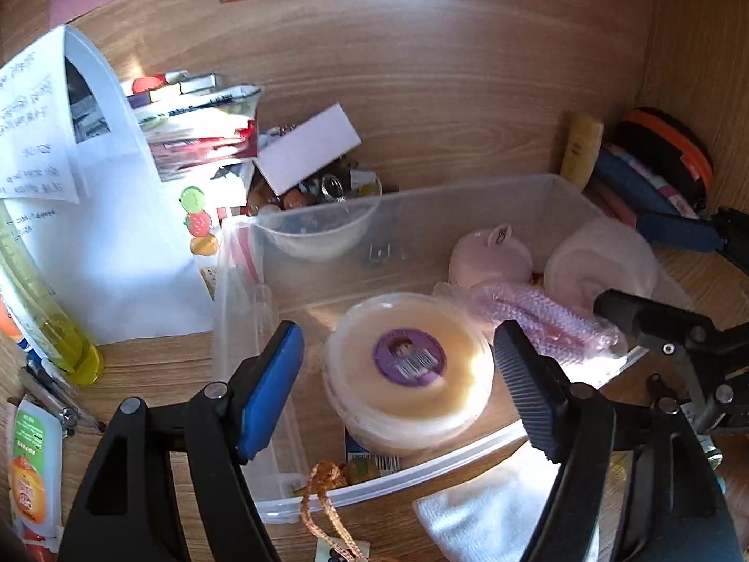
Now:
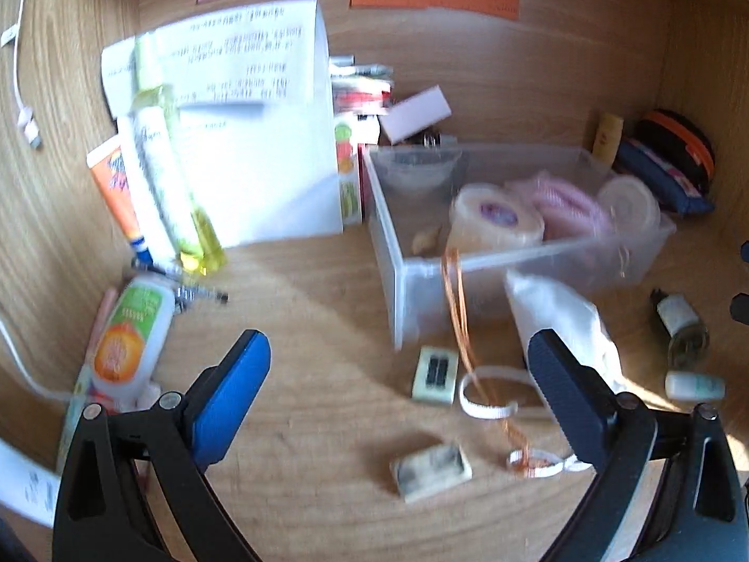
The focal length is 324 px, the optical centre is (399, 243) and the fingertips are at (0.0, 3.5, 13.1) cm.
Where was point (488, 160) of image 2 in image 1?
[419, 207]
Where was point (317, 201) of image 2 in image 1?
[180, 294]
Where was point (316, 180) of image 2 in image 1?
[171, 269]
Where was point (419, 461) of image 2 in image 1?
out of view
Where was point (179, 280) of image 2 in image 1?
[62, 397]
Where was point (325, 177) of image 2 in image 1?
[181, 264]
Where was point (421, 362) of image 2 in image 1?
[318, 557]
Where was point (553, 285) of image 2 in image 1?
[504, 499]
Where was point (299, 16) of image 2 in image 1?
[47, 66]
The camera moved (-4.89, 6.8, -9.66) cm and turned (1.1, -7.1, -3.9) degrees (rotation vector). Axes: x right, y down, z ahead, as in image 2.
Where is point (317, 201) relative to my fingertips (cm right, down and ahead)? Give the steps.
Same point in image 1: (180, 294)
Lens distortion: too large to triangulate
Depth by eye ≈ 29.2 cm
Right of the camera ≈ -7.6 cm
Down from the camera ≈ -3.8 cm
Offset = (right, down, depth) - fingertips = (-7.6, -3.8, 29.2) - (0.0, 3.5, 13.1) = (-7.6, -7.3, 16.1) cm
If I closed now, would that point be between the fingertips? no
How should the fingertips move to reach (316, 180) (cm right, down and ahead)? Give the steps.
Same point in image 1: (171, 269)
Lens distortion: too large to triangulate
Depth by eye ≈ 27.8 cm
Right of the camera ≈ -7.4 cm
Down from the camera ≈ -5.6 cm
Offset = (right, down, depth) - fingertips = (-7.4, -5.6, 27.8) - (0.0, 3.5, 13.1) = (-7.4, -9.1, 14.7) cm
If I closed now, would that point be between the fingertips? no
